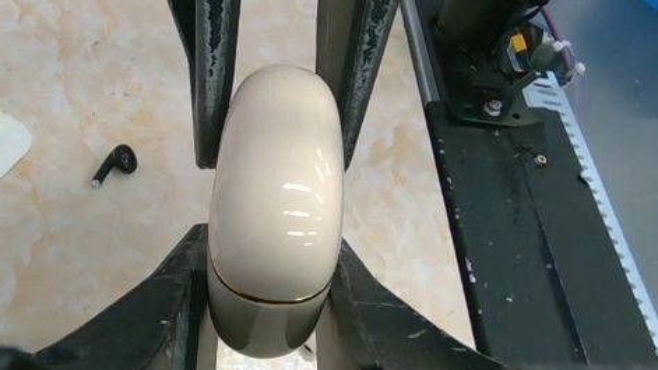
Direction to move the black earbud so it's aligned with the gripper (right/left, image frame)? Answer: right
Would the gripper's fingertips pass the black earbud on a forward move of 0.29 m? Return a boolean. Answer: true
